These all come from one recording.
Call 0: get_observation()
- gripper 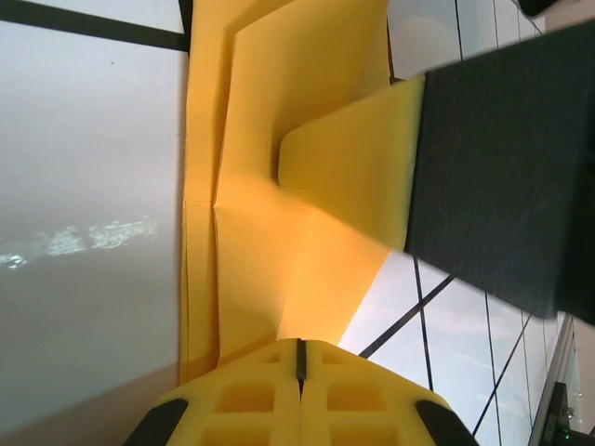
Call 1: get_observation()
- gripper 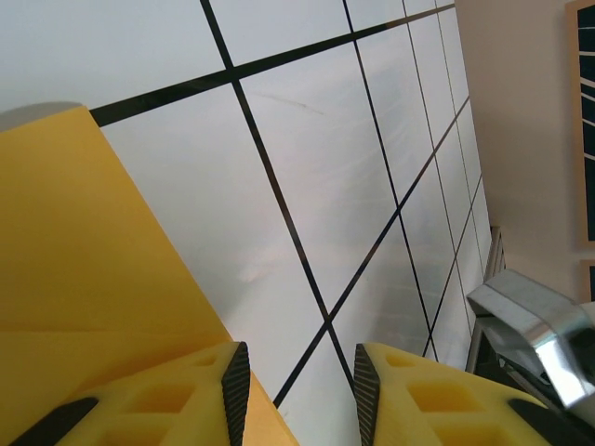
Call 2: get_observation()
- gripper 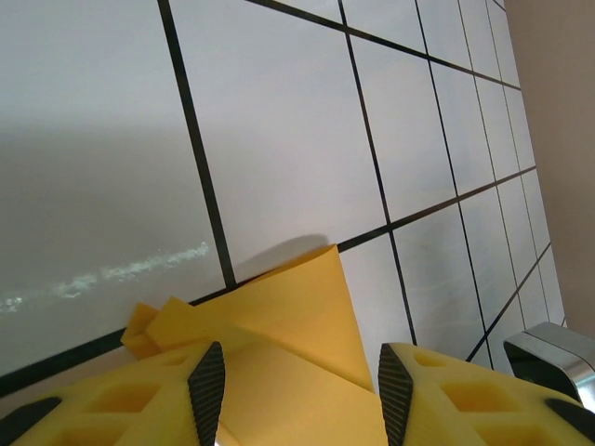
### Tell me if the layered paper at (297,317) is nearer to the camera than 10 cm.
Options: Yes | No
No

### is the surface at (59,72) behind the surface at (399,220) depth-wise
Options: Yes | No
No

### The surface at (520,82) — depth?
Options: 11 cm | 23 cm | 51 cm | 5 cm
51 cm

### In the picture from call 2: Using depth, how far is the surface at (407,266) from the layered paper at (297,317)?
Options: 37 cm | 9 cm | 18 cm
9 cm

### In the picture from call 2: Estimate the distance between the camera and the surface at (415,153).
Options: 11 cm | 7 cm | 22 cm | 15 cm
22 cm

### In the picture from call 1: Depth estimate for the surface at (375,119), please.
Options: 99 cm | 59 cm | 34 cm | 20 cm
20 cm

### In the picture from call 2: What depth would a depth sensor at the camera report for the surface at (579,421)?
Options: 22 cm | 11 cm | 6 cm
6 cm

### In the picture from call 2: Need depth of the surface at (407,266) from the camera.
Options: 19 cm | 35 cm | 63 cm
19 cm

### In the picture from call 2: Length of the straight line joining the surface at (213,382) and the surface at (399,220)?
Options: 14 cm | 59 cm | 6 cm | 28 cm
14 cm

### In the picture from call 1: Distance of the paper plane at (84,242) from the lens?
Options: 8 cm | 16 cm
8 cm

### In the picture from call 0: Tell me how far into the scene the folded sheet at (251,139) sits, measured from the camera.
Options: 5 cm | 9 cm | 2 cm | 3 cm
9 cm

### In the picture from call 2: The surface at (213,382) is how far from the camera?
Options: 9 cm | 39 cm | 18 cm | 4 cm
9 cm

